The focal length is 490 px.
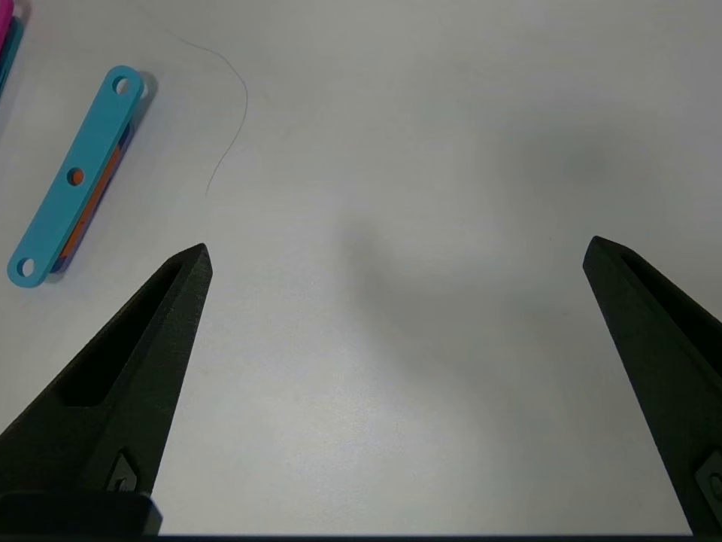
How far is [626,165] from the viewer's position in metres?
0.214

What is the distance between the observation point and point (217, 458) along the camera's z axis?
223 mm

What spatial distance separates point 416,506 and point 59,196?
0.724 ft

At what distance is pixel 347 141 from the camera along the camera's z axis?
0.763 feet

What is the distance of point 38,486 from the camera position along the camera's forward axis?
0.208 feet

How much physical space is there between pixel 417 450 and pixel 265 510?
73 millimetres

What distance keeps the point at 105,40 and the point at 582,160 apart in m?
0.247

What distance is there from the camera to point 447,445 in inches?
8.25

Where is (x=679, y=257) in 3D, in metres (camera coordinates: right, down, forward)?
(0.135, -0.006, 0.206)

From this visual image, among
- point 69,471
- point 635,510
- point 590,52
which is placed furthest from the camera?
point 590,52

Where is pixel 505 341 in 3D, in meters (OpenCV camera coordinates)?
(0.063, 0.030, 0.212)

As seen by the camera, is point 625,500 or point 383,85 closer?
point 625,500

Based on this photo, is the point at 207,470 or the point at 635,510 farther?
the point at 207,470

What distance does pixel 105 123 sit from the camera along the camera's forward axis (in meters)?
0.238

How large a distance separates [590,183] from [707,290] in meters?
0.065

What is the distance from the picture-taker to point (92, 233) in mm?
246

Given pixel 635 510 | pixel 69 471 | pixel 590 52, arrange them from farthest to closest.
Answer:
pixel 590 52 → pixel 635 510 → pixel 69 471

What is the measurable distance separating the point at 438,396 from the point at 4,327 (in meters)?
0.221

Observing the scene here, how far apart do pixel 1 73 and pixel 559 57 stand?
286mm

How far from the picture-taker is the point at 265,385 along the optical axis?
224mm

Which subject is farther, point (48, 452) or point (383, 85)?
point (383, 85)

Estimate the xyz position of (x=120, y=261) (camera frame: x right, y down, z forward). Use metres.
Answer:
(-0.119, -0.005, 0.242)

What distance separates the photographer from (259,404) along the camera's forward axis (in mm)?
224
